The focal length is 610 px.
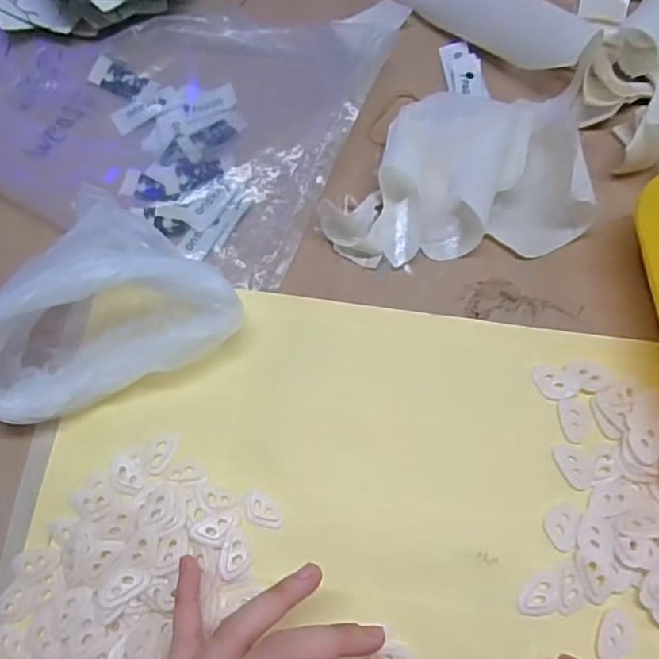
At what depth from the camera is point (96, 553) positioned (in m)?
0.296

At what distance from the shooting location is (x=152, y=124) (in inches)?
16.15

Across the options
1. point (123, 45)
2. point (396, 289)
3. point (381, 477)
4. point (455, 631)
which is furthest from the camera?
point (123, 45)

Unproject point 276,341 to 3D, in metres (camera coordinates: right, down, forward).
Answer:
(-0.031, 0.007, 0.348)

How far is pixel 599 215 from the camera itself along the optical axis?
15.22 inches

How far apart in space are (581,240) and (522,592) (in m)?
0.209

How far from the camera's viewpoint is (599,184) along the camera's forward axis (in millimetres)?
403

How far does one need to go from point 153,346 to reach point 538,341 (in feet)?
0.711

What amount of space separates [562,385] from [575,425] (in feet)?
0.076

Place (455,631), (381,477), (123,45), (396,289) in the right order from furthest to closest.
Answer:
(123,45) → (396,289) → (381,477) → (455,631)

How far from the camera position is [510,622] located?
0.297 m

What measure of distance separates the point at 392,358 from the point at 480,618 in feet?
0.470

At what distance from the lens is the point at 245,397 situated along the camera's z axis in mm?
338

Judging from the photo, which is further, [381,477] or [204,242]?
[204,242]

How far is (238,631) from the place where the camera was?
0.245 metres

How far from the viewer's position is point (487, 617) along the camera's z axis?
29.8 centimetres

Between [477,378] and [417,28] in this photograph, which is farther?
[417,28]

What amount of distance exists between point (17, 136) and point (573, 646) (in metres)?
0.441

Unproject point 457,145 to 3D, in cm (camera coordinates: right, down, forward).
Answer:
(7.4, -10.7, 37.4)

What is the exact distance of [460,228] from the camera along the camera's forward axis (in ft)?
1.222

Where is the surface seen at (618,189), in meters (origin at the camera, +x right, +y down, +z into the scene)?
(0.179, -0.086, 0.401)
